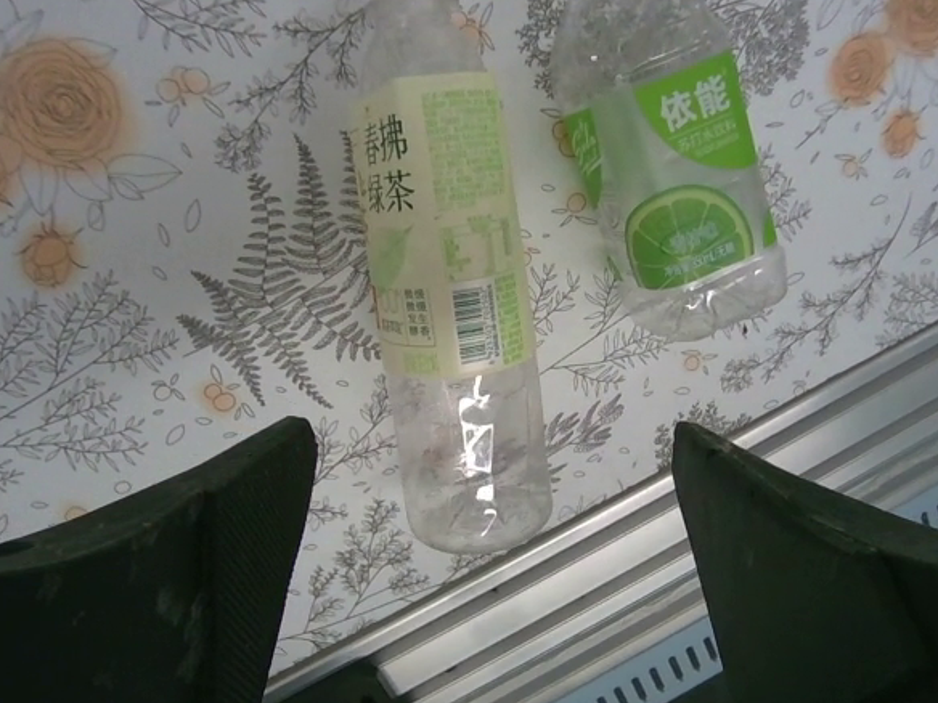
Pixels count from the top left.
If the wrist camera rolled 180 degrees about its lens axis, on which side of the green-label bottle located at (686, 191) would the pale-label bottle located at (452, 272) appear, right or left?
right
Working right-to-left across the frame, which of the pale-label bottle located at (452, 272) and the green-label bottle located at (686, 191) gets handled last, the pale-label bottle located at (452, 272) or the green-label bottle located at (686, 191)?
the pale-label bottle
